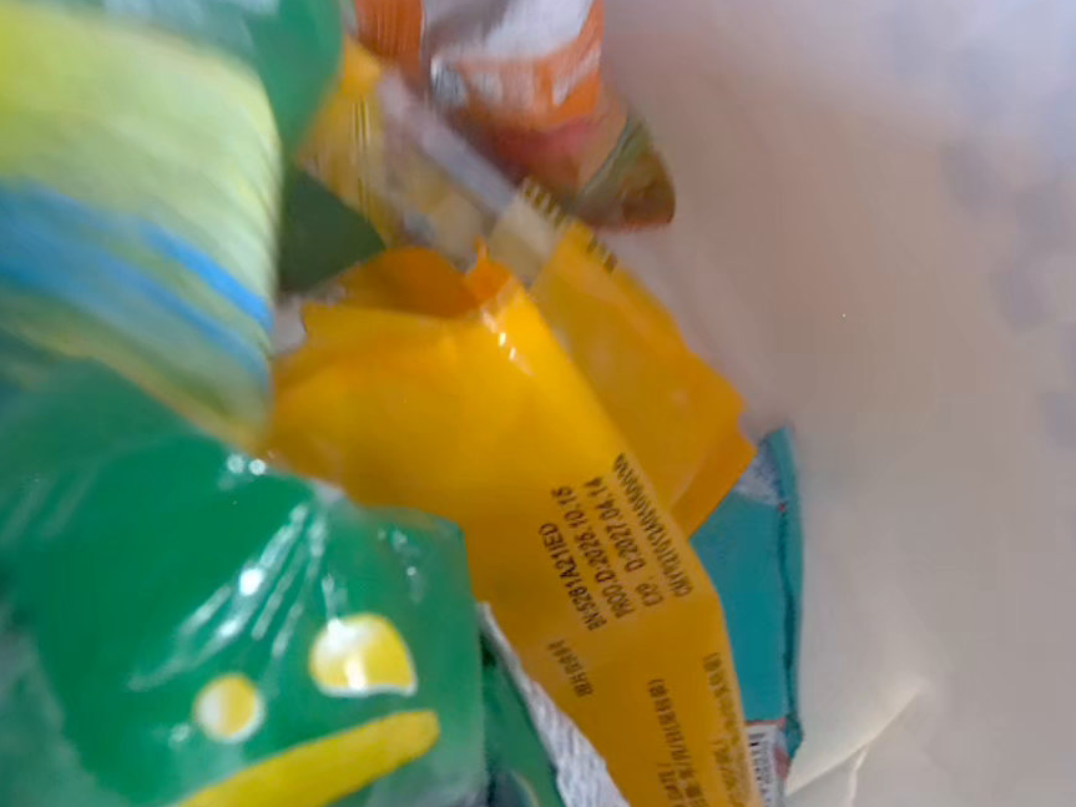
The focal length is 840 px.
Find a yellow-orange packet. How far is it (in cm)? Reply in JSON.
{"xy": [433, 401], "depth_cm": 12.5}
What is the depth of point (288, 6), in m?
0.107
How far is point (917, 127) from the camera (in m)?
0.160
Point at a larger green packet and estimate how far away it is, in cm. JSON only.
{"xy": [26, 21], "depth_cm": 9.2}
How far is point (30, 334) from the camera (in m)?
0.086
